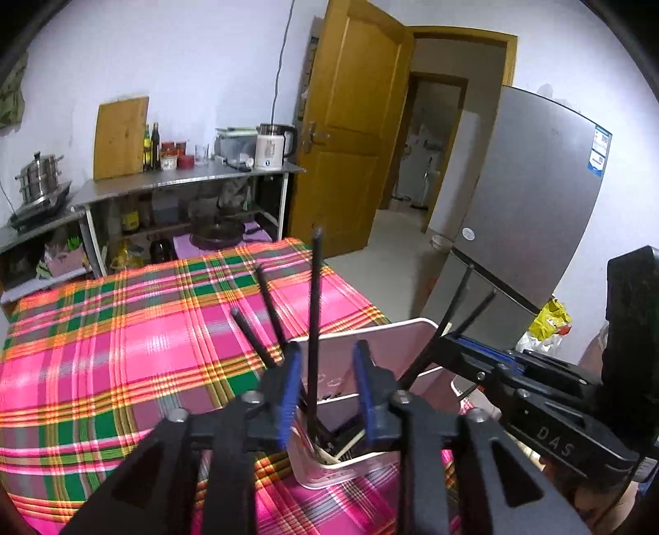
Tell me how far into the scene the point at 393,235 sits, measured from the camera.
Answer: About 102.4 in.
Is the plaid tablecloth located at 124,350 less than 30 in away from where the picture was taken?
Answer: Yes.
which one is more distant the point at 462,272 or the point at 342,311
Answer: The point at 462,272.
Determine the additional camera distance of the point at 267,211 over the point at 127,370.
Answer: About 49.9 in.
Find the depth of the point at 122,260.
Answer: About 41.9 in.
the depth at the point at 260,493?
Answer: About 7.2 in.
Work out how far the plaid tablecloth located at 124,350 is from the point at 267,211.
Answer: About 53.5 in.
